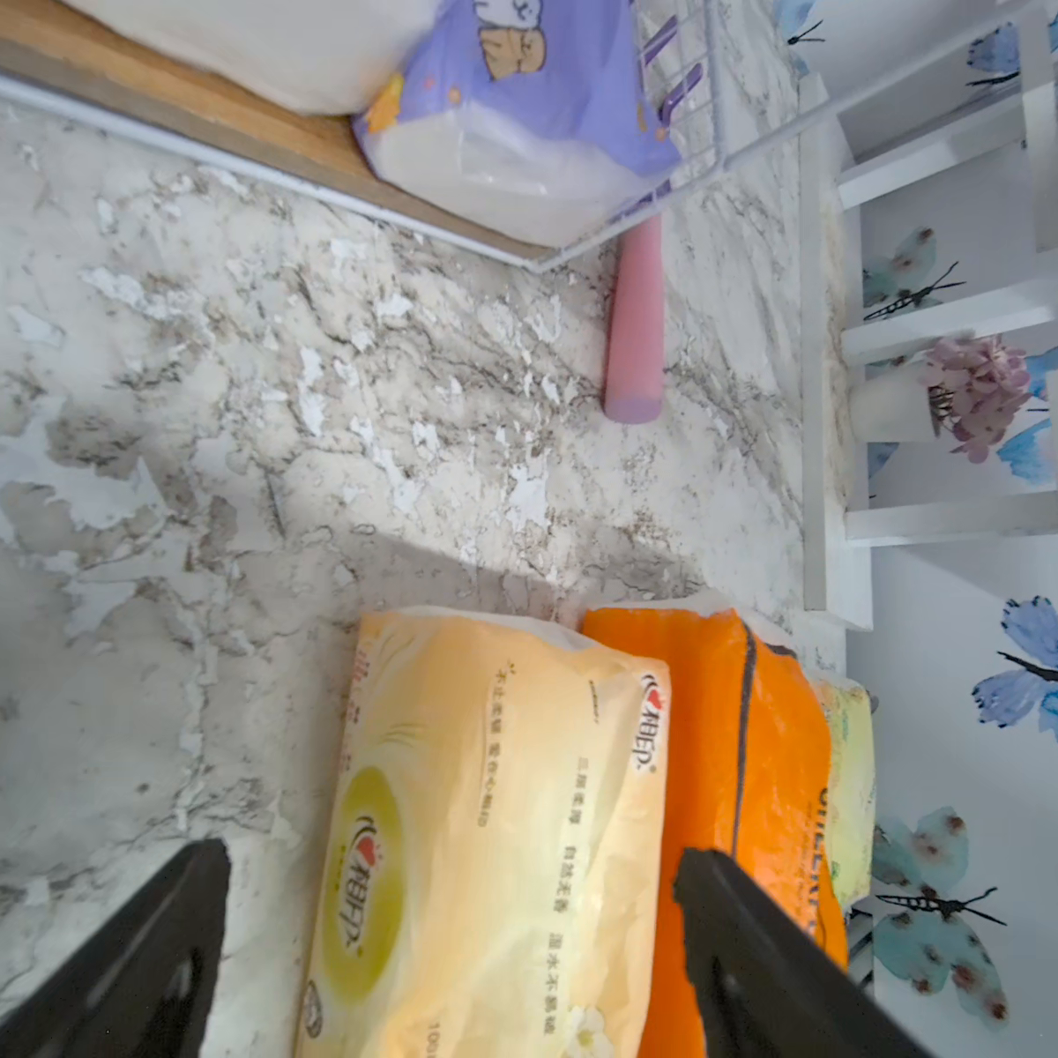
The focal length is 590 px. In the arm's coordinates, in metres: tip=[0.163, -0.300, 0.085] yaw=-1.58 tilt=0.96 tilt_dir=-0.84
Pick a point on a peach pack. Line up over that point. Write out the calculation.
Peach pack: pixel (477, 825)
Where the gripper would land: (231, 786)
Offset right in the image ≈ 0.033 m
Offset up in the image ≈ -0.006 m
Image right, in the arm's axes = (cos(yaw), sin(yaw)) = (cos(-1.58), sin(-1.58)) = (-0.009, -1.000)
Image up, in the arm's axes = (-sin(yaw), cos(yaw)) = (1.000, -0.009)
Move = offset right × image right + offset up × image up = 0.033 × (-0.009, -1.000) + (-0.006) × (1.000, -0.009) = (-0.006, -0.033) m
Target = tip + move = (0.163, -0.300) + (-0.006, -0.033) = (0.157, -0.333) m
Length of the move = √((-0.006)² + (-0.033)²) = 0.034 m
Lined up to begin with (within 0.02 m)? 0.034 ≥ 0.02, so no
